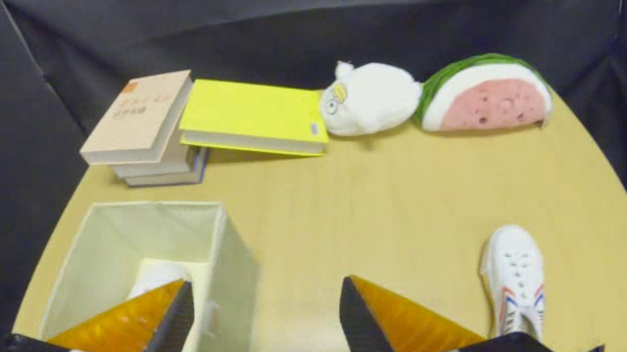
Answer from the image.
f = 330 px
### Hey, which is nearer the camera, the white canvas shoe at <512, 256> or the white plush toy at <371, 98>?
It looks like the white canvas shoe is nearer.

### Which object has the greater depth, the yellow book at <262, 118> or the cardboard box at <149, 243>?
Looks like the yellow book.

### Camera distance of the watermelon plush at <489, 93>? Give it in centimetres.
It's roughly 47.2 cm from the lens.

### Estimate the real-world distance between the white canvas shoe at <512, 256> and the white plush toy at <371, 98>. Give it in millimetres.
They're about 365 mm apart.

